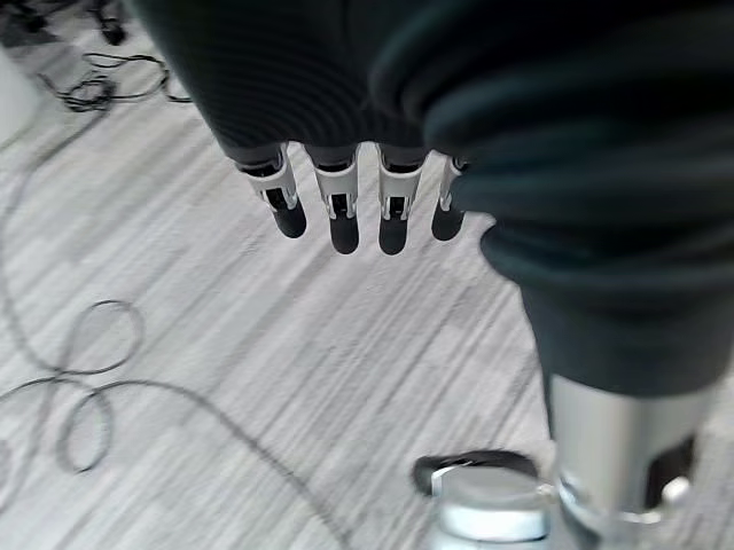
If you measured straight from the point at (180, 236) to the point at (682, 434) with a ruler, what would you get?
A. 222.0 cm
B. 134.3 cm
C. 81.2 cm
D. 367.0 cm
C
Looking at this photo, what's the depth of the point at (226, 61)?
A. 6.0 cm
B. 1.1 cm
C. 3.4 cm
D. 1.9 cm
A
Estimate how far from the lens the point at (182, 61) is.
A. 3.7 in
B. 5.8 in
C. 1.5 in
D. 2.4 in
D
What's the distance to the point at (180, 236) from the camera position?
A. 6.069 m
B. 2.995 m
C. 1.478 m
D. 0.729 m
D
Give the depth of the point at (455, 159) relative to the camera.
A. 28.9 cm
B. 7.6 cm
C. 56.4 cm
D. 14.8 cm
B
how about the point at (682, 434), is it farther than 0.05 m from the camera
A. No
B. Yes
B
